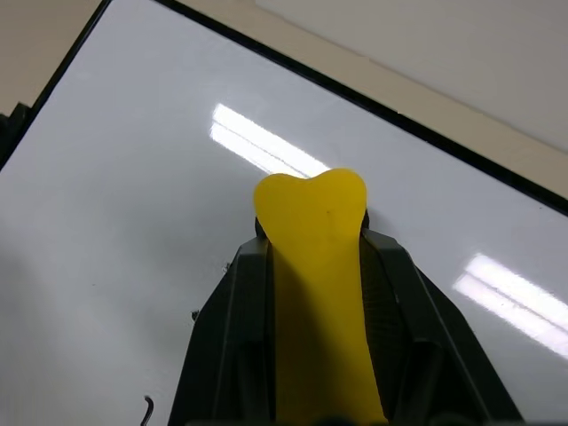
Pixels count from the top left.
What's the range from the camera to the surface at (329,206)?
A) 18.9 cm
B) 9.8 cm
B
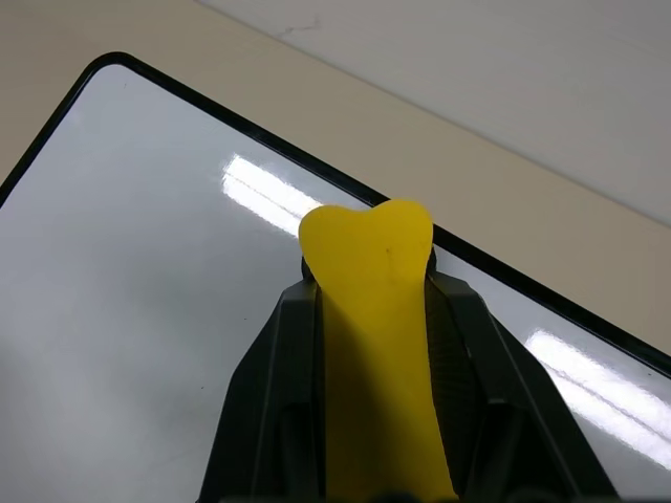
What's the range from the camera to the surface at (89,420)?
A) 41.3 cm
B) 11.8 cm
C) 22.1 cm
B
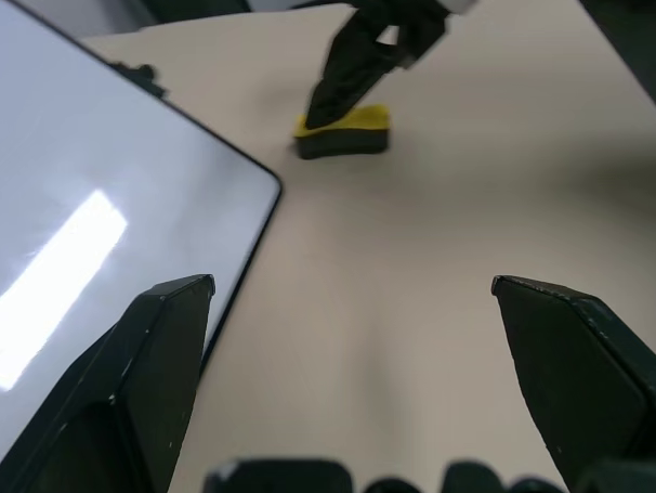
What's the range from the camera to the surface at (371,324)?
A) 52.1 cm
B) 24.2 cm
B
